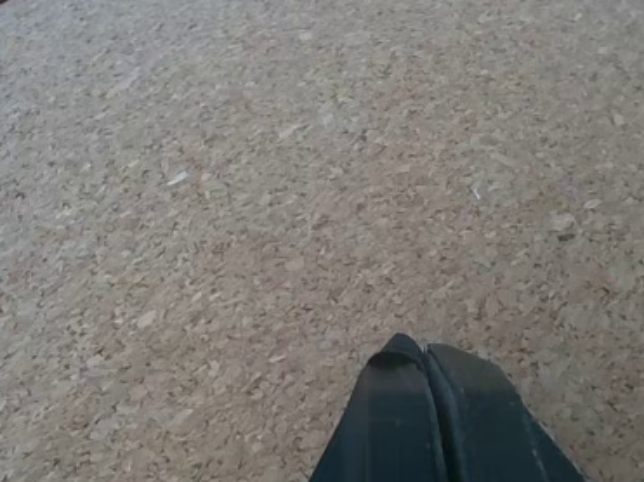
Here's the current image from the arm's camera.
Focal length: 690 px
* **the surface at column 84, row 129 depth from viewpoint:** 16.6 cm
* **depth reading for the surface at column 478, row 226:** 12.5 cm
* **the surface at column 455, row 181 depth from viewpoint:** 13.3 cm
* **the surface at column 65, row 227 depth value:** 14.4 cm
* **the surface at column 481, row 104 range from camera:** 14.8 cm
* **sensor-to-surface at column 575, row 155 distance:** 13.3 cm
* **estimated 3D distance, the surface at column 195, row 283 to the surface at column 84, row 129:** 6.0 cm
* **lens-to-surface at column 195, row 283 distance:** 12.7 cm
